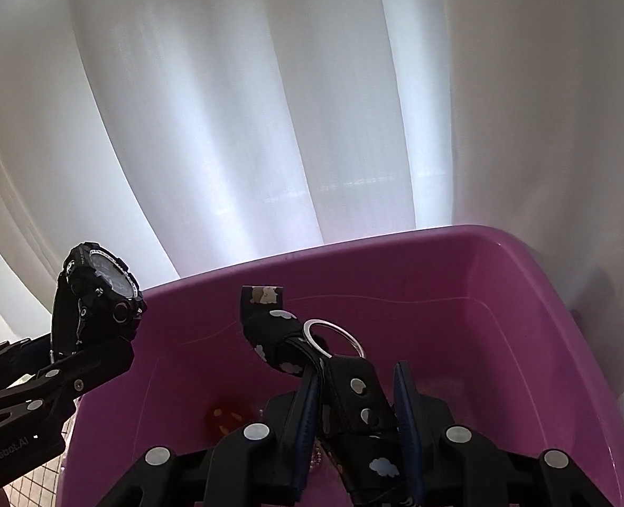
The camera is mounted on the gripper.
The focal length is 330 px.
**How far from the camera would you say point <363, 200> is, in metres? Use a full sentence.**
Point <363, 200> lies at roughly 0.252 metres from the camera.

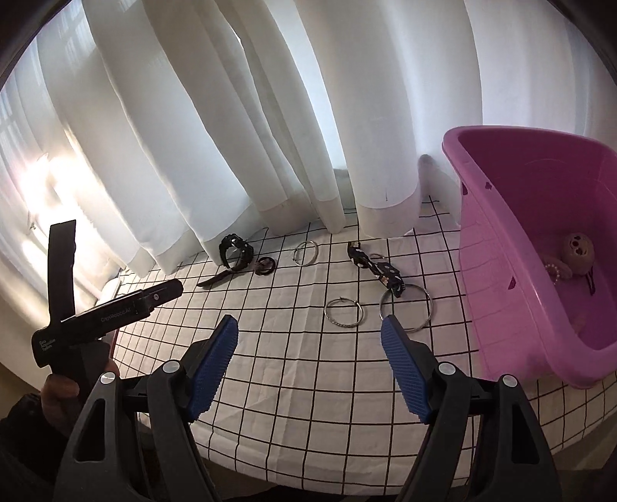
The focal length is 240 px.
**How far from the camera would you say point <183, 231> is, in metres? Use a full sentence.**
Point <183, 231> lies at roughly 0.487 metres from the camera.

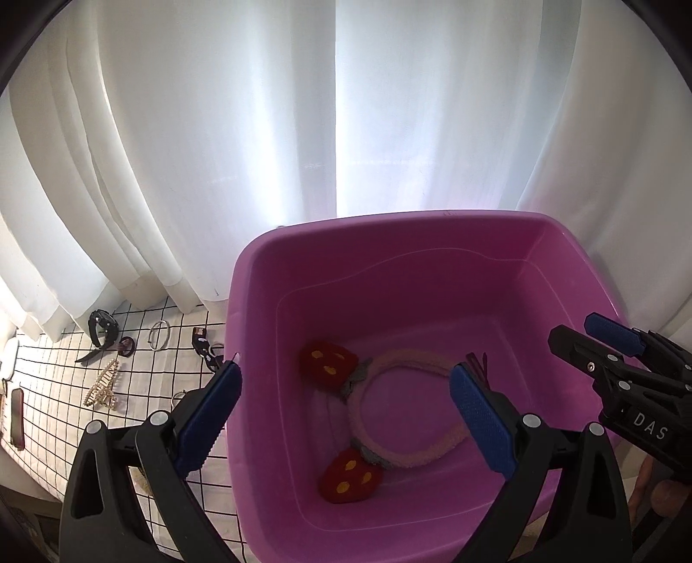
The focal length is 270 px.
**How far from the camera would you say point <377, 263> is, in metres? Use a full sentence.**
Point <377, 263> lies at roughly 0.248 metres from the camera.

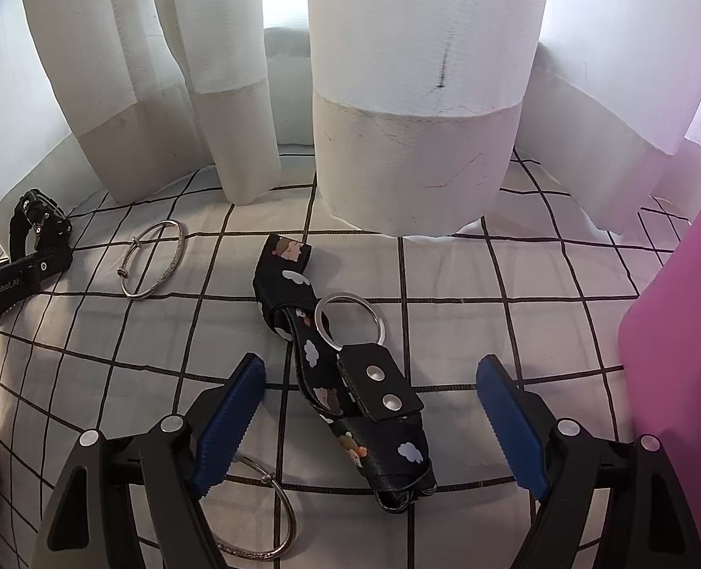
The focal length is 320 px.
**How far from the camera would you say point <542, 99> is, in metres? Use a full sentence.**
Point <542, 99> lies at roughly 0.155 metres from the camera.

